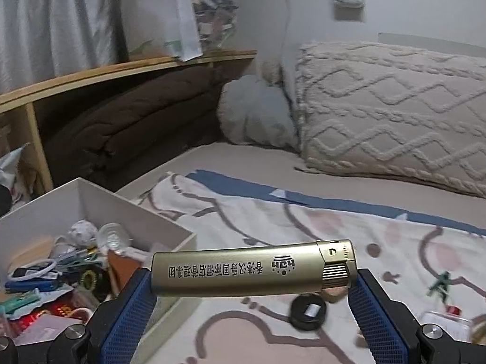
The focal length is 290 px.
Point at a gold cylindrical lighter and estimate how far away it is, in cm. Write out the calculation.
Pixel: (251, 269)
Opposite edges: (252, 247), (255, 296)
Size in pixels = √((255 - 252)² + (296 - 247)²) = 49 px
Physical size ≈ 1.9 cm
Distance from the camera = focal length × physical size / size in pixels = 290 × 1.9 / 49 = 11.2 cm
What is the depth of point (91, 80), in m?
0.59
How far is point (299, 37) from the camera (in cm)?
112.3
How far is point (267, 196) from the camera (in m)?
0.59
